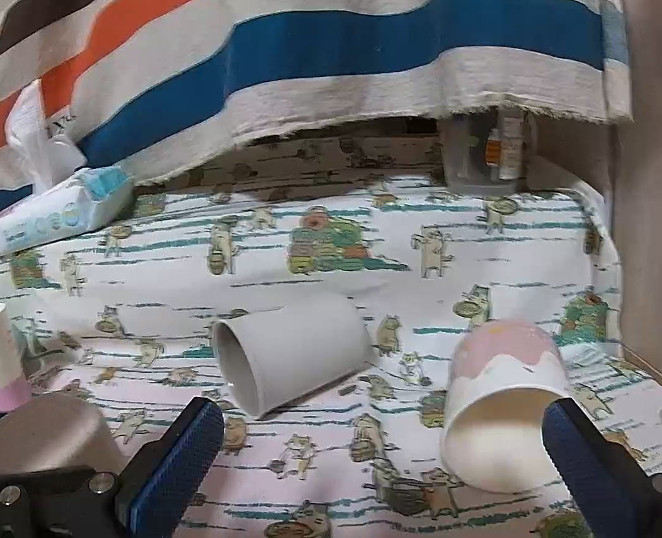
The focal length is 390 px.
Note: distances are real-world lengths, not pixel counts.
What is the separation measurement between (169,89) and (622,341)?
561 millimetres

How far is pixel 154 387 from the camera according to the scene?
13.51 inches

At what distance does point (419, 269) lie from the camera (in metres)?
0.361

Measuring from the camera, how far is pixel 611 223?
0.337m

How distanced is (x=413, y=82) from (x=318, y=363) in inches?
10.69

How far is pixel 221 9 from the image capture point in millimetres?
308

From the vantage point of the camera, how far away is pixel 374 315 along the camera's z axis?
37.4 cm

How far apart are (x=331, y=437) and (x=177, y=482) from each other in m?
0.198

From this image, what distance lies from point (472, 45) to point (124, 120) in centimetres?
38.6

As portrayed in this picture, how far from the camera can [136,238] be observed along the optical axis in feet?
1.206

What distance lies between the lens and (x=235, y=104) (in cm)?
30.9

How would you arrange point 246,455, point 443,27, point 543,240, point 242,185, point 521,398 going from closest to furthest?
point 521,398, point 246,455, point 443,27, point 543,240, point 242,185

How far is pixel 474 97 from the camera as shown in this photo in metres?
0.267

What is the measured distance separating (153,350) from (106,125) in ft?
0.929

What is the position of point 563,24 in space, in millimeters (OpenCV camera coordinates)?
(191, -218, 242)

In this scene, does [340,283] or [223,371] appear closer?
[223,371]

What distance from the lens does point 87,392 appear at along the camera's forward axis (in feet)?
1.094

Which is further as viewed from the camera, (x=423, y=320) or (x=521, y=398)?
(x=423, y=320)

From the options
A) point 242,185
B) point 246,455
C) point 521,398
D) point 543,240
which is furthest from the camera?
point 242,185

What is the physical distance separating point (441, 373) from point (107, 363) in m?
0.373

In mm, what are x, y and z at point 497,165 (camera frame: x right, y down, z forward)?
(152, -99, 328)

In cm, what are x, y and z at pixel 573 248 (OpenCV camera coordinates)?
(25.4, -2.5, 35.2)

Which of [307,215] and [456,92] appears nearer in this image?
[456,92]
